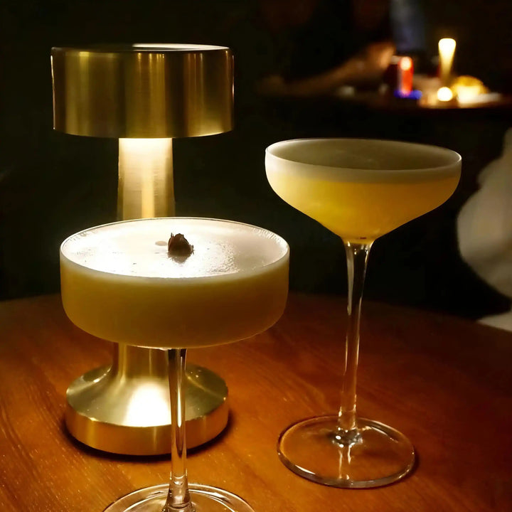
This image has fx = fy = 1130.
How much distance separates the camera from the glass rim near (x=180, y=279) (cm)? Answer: I'd estimate 46 centimeters.
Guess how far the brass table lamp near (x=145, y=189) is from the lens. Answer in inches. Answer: Roughly 23 inches from the viewpoint.
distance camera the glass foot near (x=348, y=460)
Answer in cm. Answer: Estimated at 58 centimeters.
